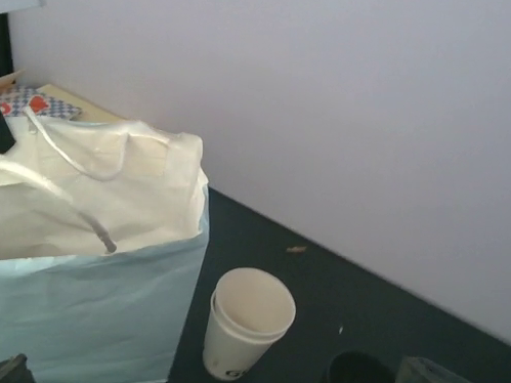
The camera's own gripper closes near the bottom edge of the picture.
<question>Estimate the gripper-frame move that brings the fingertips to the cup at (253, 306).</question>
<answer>In the end effector's own frame, reaching the cup at (253, 306) takes a move of 0.052 meters to the right, 0.210 meters down and 0.329 meters forward.</answer>
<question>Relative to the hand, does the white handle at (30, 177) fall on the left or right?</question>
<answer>For the white handle at (30, 177), it's left.</answer>
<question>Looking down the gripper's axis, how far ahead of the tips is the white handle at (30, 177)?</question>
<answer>It's 0.230 meters.</answer>
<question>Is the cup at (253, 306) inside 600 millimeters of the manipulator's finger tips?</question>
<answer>yes</answer>
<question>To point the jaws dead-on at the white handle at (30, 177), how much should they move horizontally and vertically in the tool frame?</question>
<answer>You'd move 0.143 meters to the left and 0.021 meters down.</answer>
